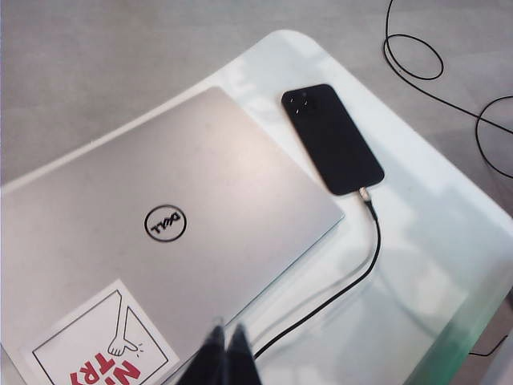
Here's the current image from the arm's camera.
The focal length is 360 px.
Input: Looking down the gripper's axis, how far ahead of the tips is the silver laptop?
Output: Along the gripper's pointing direction, the silver laptop lies ahead of the fingertips by 255 mm.
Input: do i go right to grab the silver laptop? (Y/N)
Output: N
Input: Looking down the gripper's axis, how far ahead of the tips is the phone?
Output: Moving straight along its axis, the tool tip reaches the level of the phone after 355 mm.
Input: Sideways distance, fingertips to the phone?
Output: The lateral shift required before the jaws line up with the phone is 111 mm to the right.
